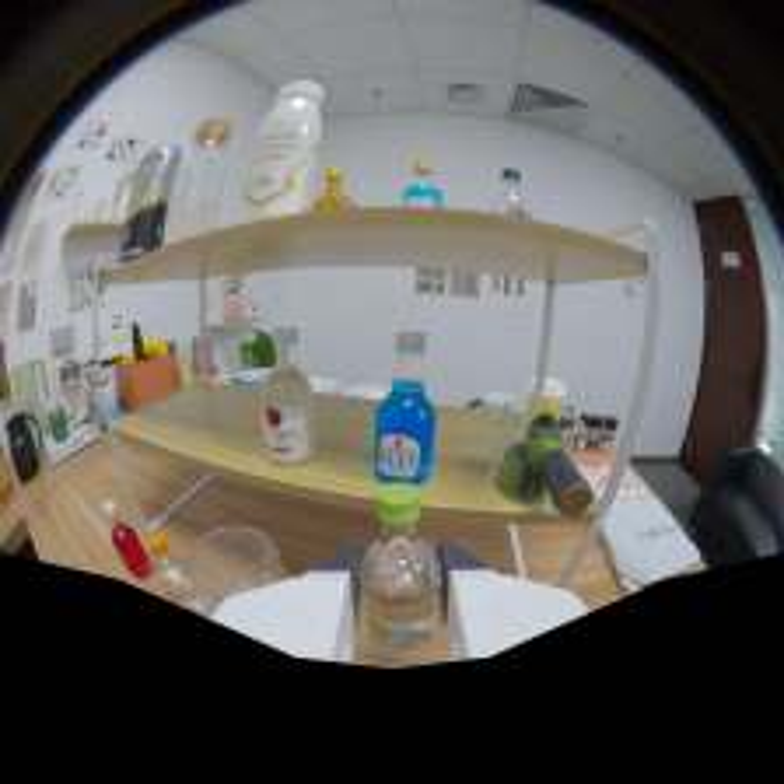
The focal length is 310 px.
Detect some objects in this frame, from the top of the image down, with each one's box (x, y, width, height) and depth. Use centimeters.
- glass jar with cork lid: [168, 119, 66, 123]; 16.4 cm
- clear glass bottle: [402, 161, 39, 49]; 23.2 cm
- small yellow bottle: [312, 168, 45, 42]; 25.7 cm
- clear glass bottle: [494, 168, 38, 52]; 22.0 cm
- wooden two-tier shelf: [105, 206, 553, 316]; 26.7 cm
- clear glass bottle: [262, 329, 53, 137]; 20.0 cm
- small blue bottle: [374, 332, 64, 154]; 18.3 cm
- clear glass bottle: [602, 416, 18, 36]; 56.1 cm
- clear glass bowl: [189, 528, 98, 88]; 16.8 cm
- clear glass bottle: [147, 536, 59, 76]; 17.4 cm

